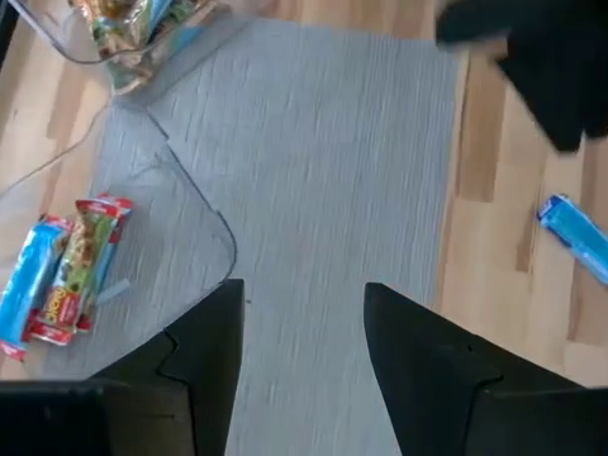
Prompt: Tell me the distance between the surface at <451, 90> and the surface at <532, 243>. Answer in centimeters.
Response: 18.1

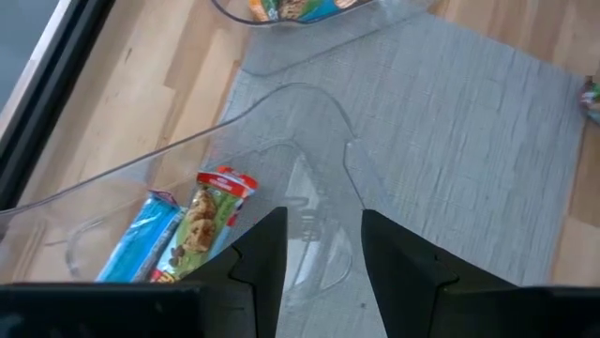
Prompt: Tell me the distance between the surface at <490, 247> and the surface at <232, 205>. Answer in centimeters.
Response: 25.9

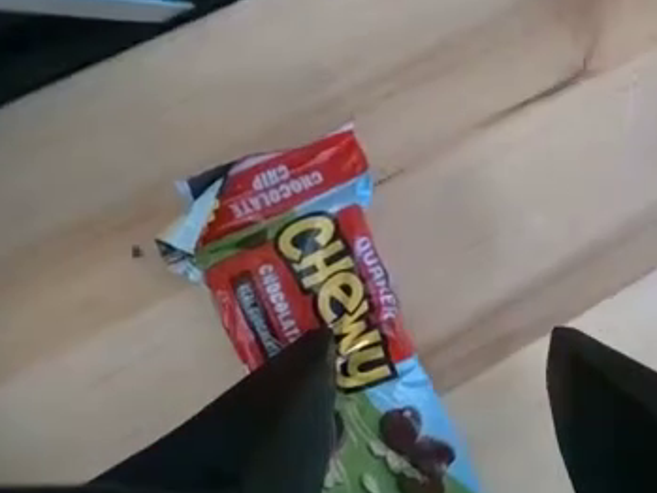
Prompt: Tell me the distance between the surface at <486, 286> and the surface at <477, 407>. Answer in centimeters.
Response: 2.5

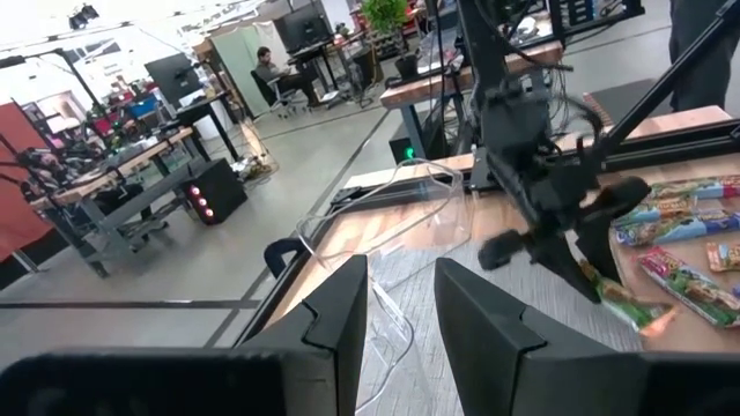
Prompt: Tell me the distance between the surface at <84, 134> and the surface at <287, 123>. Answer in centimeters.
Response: 281.6

